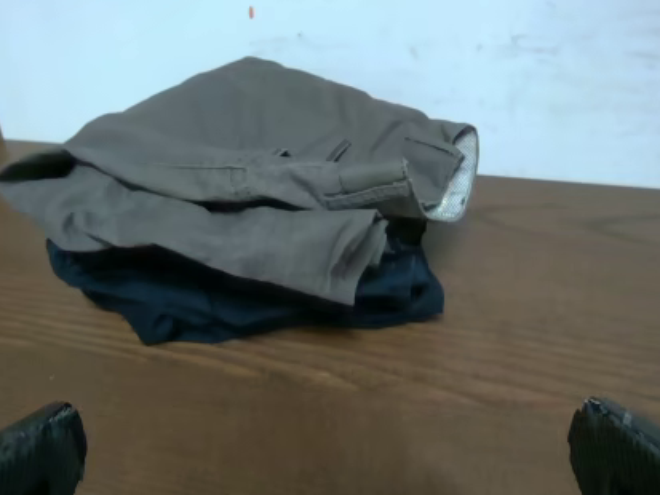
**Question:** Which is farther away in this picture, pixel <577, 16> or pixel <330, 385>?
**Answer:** pixel <577, 16>

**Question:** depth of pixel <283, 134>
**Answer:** 16.7 inches

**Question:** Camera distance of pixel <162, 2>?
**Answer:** 22.1 inches

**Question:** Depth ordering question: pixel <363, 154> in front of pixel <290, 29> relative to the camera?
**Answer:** yes

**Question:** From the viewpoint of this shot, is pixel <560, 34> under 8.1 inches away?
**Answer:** no

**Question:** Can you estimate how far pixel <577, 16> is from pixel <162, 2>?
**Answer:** 16.9 inches

